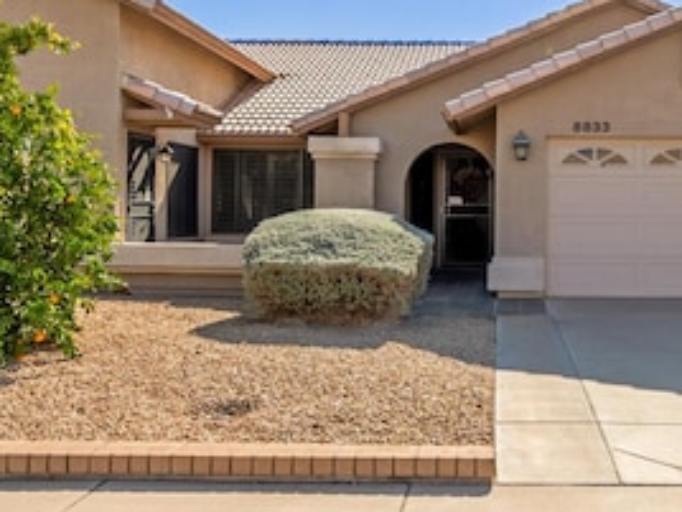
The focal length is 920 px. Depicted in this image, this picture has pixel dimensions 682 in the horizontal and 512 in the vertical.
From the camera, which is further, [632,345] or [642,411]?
[632,345]

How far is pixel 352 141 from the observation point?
14.4 meters

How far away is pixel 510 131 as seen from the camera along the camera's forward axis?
536 inches

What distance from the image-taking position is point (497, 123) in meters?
13.7

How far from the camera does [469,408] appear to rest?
7.18 m

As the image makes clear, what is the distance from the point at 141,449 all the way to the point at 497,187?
8.78 metres

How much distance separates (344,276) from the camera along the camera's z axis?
418 inches

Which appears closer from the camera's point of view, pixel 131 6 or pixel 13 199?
pixel 13 199

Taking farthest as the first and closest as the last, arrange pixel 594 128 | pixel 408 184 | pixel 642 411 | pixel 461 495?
pixel 408 184 → pixel 594 128 → pixel 642 411 → pixel 461 495

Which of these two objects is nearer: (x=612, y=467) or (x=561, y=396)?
(x=612, y=467)

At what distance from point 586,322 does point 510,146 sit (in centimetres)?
316

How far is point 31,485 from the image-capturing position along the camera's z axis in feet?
19.3

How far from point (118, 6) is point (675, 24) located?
28.8ft

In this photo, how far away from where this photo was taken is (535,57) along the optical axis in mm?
16926

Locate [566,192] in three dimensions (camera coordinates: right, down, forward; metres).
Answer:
(3.32, -0.96, 13.67)

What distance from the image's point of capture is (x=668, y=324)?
451 inches

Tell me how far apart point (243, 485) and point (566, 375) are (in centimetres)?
394

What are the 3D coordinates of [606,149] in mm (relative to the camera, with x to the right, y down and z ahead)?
(3913, -1593, 13600)

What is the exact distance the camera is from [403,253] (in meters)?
11.2

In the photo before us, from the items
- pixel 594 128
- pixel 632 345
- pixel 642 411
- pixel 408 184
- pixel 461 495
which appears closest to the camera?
pixel 461 495

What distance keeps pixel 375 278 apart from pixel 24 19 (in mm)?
8216

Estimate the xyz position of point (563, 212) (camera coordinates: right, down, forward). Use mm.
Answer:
(3279, -660, 13683)

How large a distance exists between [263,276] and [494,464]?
5.25 meters
